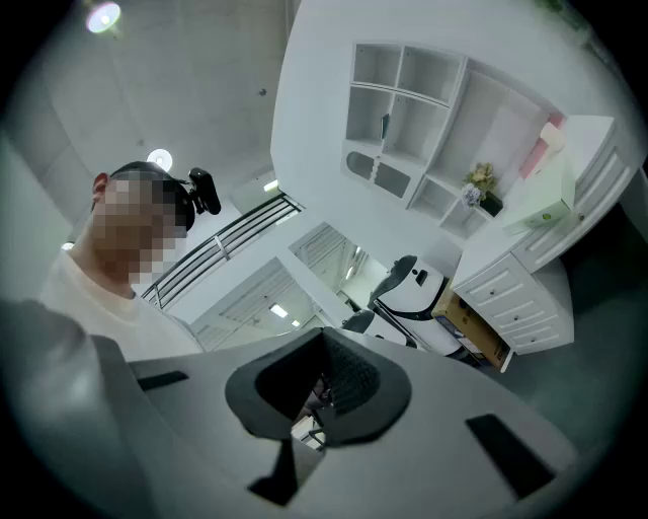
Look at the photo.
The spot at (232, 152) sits 2.70 m from the camera.
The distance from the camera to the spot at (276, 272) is 2.83 m.
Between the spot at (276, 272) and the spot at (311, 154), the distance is 2.07 m.
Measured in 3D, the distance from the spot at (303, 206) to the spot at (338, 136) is 1.59 m.
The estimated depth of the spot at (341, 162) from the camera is 1.17 m.
